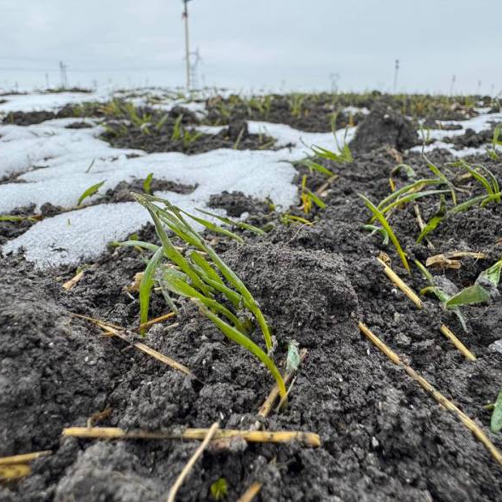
When you look at this photo, can you tell me which of the two, the green wheat seedling at x=205, y=279 or the spot at x=28, y=402, is positioned farther away from the camera that took it? -> The green wheat seedling at x=205, y=279.
How much further from the camera does the spot at x=314, y=320 appear to be than the spot at x=330, y=412, in centimetres? No need to be exact. -> Approx. 3 centimetres.
What is the depth value of the spot at x=212, y=401, in centimetres? No need to be exact. -> Approx. 20 centimetres.
Tell me how far it is between the green wheat seedling at x=205, y=279 and the spot at x=212, y=401. Answer in centimetres. No need to be exact. -> Approx. 6 centimetres.
What's the 3D distance the spot at x=314, y=320 to the spot at x=330, y=412, in centimetres? No need to be exact. -> Approx. 5 centimetres.
